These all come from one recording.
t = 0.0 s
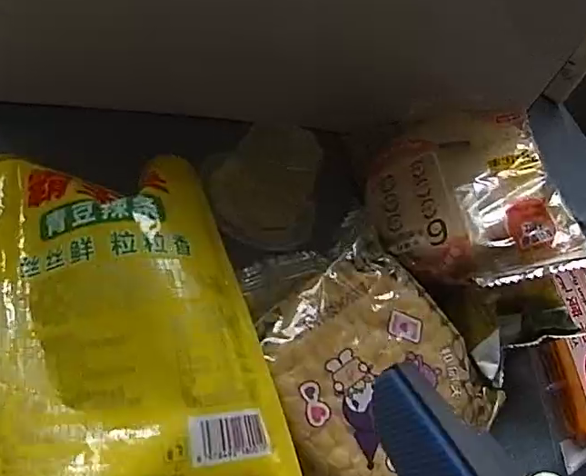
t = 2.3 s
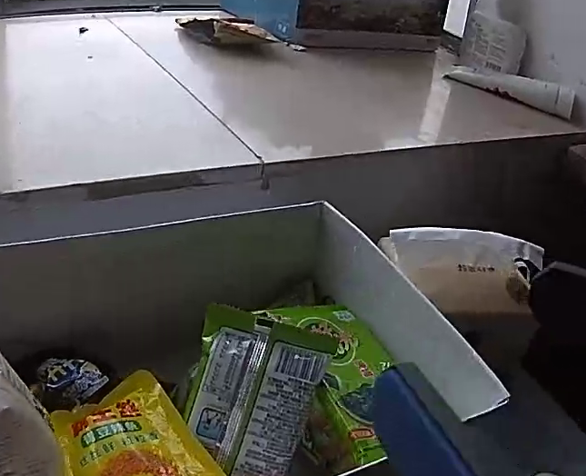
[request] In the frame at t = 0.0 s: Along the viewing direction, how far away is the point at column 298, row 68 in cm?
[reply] 21.1 cm
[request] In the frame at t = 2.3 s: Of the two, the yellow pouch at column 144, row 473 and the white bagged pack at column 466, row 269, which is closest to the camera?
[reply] The yellow pouch
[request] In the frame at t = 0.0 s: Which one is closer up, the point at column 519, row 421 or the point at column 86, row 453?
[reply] The point at column 86, row 453
